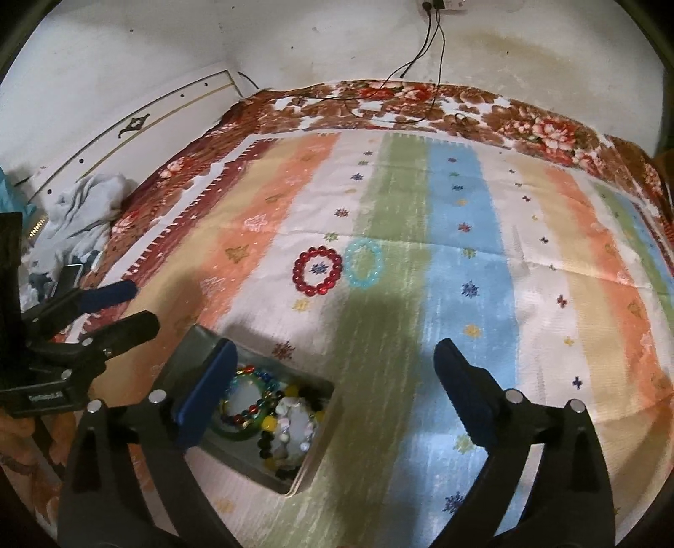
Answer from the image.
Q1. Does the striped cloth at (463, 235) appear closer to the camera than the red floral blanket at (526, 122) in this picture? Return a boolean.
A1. True

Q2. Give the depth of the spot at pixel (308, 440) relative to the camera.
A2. 0.191 metres

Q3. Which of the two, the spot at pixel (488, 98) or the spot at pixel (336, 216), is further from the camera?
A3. The spot at pixel (488, 98)

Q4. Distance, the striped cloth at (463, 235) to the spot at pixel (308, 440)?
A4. 0.322 metres

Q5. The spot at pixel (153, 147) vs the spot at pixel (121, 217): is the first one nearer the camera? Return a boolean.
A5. False

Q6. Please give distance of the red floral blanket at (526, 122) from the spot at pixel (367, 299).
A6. 0.847 metres

